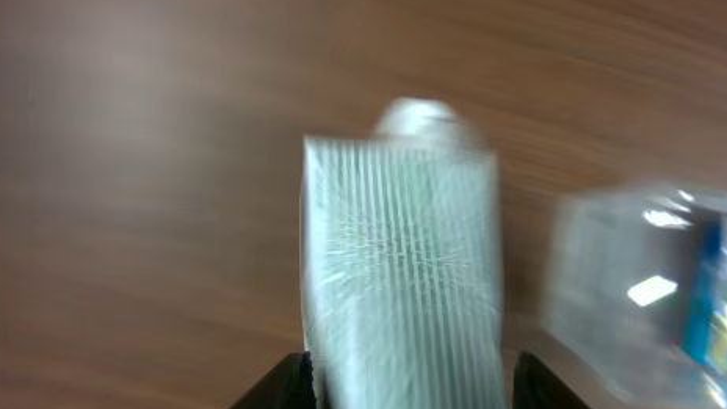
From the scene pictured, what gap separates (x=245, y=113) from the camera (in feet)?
1.164

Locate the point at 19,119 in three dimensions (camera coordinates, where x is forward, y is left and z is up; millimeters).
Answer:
(346, 218, 54)

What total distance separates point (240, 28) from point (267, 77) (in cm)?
3.7

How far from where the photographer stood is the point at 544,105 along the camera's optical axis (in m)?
0.370

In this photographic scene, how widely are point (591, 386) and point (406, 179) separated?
12.86 inches

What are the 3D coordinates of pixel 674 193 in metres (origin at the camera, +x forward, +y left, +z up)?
(0.379, -0.248, 0.009)

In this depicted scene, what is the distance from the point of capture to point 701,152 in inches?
15.00

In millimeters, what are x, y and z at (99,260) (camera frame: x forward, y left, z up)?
(351, 171, -37)

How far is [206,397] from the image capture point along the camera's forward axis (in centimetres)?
35.6

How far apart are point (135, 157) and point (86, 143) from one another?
3.1 centimetres

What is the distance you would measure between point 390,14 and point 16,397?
352mm

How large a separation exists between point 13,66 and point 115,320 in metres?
0.175

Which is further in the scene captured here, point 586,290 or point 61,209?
point 586,290

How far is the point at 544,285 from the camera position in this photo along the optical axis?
373 millimetres

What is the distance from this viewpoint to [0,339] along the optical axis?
1.138 ft

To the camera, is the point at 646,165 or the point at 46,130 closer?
the point at 46,130

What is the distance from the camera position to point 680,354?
384 mm

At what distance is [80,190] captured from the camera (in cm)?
35.0

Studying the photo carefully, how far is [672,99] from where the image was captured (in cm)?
37.8

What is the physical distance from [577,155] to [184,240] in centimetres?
28.9
